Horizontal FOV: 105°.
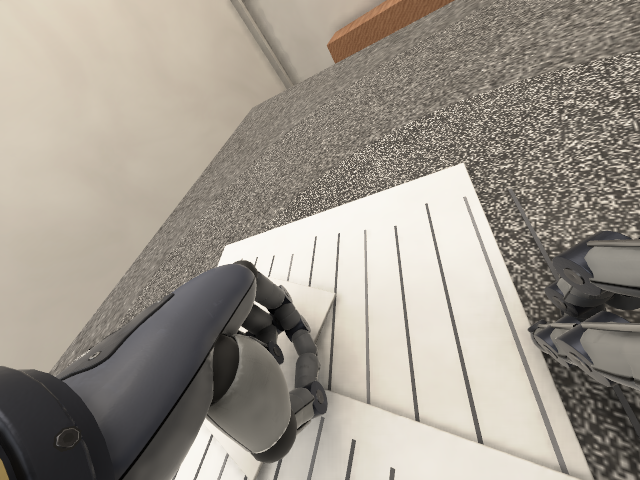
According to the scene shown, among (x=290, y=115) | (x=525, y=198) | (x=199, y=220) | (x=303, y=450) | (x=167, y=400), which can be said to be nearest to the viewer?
(x=167, y=400)

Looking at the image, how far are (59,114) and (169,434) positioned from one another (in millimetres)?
1058

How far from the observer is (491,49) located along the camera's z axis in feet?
0.947

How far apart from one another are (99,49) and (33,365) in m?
0.965

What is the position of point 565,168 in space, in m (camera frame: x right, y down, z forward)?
(0.169, -0.049, 0.169)

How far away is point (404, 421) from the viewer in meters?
0.133

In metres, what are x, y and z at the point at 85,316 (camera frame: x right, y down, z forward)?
(-0.731, 0.238, 0.766)

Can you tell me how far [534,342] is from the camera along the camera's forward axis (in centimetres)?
11.3

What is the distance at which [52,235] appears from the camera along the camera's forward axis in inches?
27.92

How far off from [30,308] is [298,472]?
95.2 cm

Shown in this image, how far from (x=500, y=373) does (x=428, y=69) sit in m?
0.375

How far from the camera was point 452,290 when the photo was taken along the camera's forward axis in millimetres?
161

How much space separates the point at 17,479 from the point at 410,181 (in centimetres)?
25.6

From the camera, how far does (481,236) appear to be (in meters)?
0.170

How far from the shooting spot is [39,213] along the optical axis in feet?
2.261

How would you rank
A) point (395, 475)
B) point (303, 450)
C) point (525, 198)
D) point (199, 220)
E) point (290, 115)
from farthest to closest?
point (290, 115), point (199, 220), point (525, 198), point (303, 450), point (395, 475)

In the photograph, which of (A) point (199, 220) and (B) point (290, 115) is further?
(B) point (290, 115)

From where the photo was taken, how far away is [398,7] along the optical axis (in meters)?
0.910

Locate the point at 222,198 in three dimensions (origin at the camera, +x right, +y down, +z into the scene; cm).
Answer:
(-18.9, -8.1, 47.8)

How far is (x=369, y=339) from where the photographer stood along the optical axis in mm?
171

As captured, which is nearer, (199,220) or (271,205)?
(271,205)

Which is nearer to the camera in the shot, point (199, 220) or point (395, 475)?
point (395, 475)

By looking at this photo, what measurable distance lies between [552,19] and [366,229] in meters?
0.305
